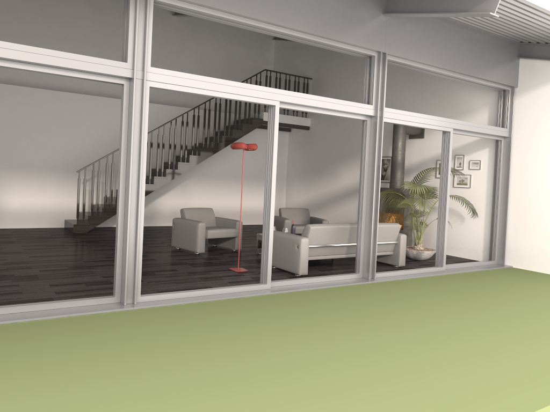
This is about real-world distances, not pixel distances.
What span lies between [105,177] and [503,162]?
837cm

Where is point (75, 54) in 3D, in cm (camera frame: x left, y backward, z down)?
(180, -430, -120)

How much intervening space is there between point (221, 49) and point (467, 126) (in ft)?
26.9

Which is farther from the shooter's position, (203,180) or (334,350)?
(203,180)

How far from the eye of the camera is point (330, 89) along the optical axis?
12.3 m

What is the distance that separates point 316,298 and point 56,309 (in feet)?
8.73

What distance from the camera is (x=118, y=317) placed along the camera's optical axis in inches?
169

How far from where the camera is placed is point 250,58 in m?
14.1

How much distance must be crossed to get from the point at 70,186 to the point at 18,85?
2.65 metres

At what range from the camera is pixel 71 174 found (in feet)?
34.9

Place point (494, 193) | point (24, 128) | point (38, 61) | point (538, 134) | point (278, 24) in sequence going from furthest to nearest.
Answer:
point (24, 128) → point (494, 193) → point (538, 134) → point (278, 24) → point (38, 61)

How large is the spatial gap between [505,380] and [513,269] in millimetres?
5180

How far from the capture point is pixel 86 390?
2.84 m

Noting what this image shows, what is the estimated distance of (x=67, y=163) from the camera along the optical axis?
10577 mm

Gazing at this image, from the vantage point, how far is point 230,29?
1376 centimetres

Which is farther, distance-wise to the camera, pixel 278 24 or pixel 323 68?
pixel 323 68

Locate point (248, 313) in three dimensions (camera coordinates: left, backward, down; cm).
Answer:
(26, -462, 122)

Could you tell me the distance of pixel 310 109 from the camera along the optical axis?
589 centimetres

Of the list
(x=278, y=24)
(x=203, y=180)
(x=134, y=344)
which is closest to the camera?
(x=134, y=344)

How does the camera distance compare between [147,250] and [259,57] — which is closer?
[147,250]

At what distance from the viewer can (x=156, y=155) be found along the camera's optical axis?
11.7 m

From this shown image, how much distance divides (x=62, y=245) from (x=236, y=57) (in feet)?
25.9

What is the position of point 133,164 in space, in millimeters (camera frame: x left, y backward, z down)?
(1378, -4634, -226)
